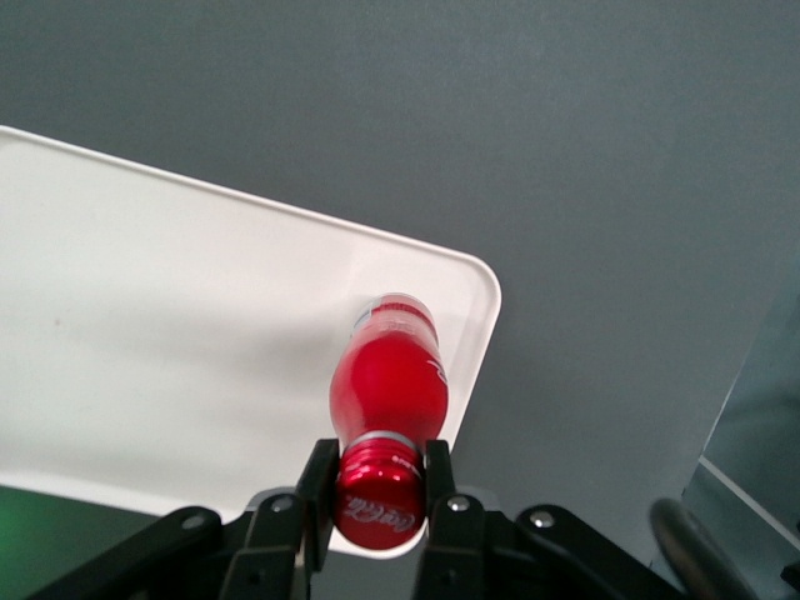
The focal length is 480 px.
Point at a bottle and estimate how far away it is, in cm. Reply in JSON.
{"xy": [388, 384], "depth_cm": 17.3}
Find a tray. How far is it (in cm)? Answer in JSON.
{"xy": [179, 311], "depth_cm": 34.2}
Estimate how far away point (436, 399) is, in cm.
18.2
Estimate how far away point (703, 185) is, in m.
0.34
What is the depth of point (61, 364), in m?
0.35
